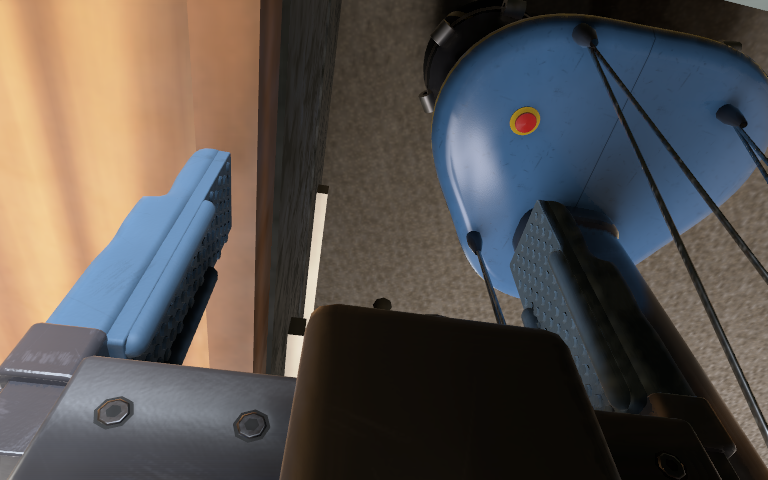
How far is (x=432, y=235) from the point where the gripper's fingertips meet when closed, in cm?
109.2

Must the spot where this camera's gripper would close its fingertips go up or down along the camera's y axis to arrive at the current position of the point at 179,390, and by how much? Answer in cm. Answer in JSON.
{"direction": "down", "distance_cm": 3.0}

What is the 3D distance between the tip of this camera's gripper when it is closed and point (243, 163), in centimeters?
5.0

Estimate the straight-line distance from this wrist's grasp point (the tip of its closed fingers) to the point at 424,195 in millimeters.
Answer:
1023

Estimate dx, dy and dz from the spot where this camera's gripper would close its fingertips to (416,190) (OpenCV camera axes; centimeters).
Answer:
(7.8, -10.9, 100.5)

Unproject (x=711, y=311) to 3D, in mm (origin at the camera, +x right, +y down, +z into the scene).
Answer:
(261, 57, 389)

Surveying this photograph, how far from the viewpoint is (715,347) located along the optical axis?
1503 mm

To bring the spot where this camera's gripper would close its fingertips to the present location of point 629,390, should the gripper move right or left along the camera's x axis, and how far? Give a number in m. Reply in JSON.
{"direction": "right", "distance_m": 0.050}

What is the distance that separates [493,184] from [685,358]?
0.385 meters

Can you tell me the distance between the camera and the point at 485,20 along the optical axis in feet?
2.542

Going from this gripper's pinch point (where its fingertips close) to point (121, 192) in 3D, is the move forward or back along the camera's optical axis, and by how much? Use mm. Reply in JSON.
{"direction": "forward", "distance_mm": 43}

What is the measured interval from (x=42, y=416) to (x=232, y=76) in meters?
0.107

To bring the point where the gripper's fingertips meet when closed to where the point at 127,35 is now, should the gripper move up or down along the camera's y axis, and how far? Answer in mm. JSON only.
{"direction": "up", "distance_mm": 60}

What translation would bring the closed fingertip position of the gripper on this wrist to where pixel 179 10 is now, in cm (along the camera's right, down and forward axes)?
(-6.6, -6.6, 0.1)

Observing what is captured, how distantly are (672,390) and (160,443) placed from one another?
3.65 inches

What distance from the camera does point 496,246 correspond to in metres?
0.924

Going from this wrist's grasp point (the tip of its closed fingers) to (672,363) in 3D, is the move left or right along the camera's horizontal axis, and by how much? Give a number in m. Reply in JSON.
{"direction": "right", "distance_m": 0.062}

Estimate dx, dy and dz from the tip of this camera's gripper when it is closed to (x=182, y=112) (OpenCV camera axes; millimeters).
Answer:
(-74, -38, 22)

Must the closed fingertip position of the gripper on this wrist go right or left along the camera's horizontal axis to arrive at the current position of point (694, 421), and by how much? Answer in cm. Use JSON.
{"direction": "right", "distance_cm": 5.8}

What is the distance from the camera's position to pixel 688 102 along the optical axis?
75.7 cm
